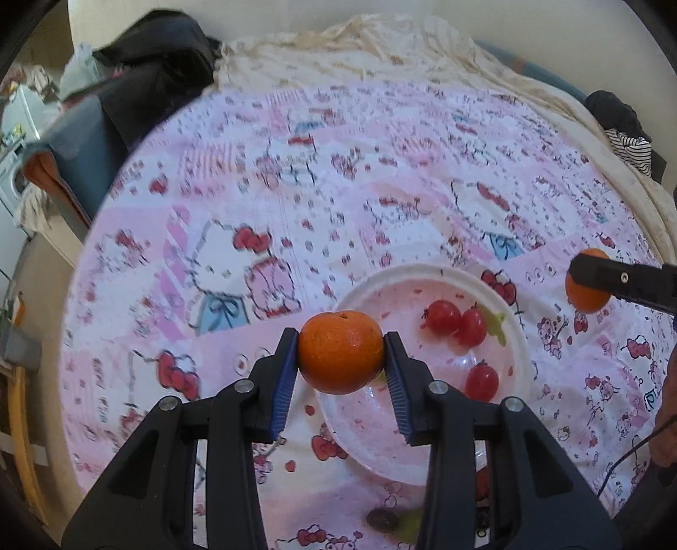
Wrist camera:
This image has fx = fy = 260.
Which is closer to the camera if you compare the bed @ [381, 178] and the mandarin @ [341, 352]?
The mandarin
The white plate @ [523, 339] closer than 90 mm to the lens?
No
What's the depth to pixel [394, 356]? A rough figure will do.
About 99 mm
